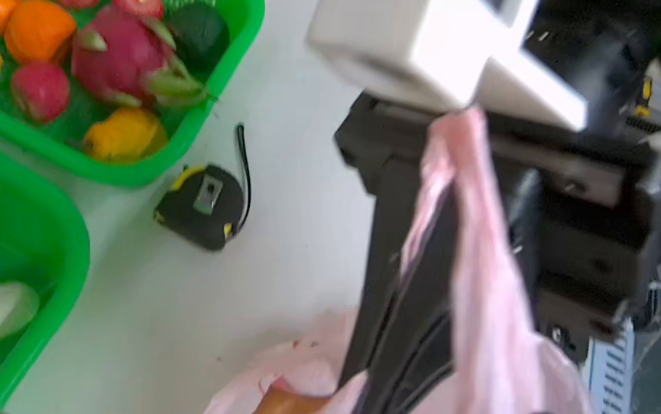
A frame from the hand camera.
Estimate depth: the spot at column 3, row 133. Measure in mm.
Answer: about 369 millimeters
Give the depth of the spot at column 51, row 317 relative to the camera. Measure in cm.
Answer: about 33.5 centimeters
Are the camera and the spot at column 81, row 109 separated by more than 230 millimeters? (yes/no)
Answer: yes
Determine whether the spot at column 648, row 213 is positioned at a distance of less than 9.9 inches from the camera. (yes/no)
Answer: yes
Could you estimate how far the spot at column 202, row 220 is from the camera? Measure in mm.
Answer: about 453 millimeters
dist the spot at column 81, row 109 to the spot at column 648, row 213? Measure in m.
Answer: about 0.486 meters
